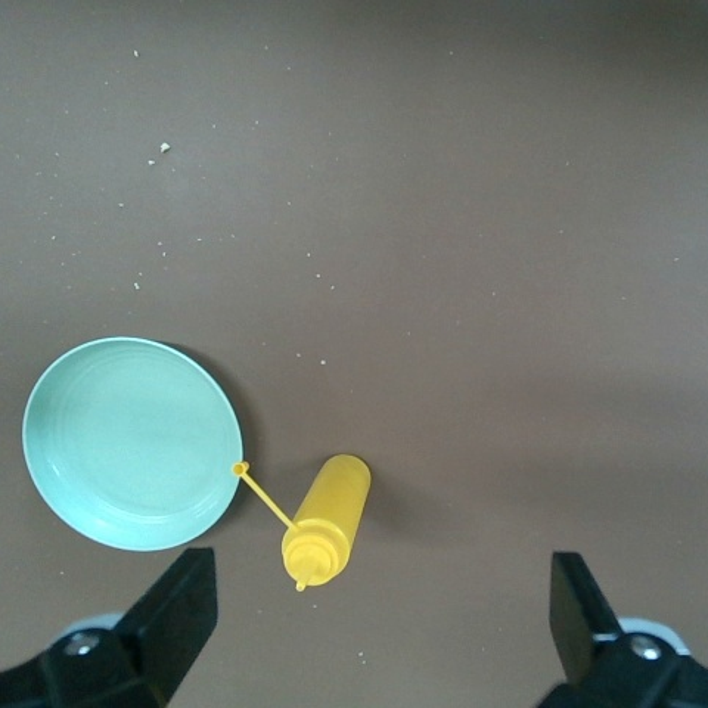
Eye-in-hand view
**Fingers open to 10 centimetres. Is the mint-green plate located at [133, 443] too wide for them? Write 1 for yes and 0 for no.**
1

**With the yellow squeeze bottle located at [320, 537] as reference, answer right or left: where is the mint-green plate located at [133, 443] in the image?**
left

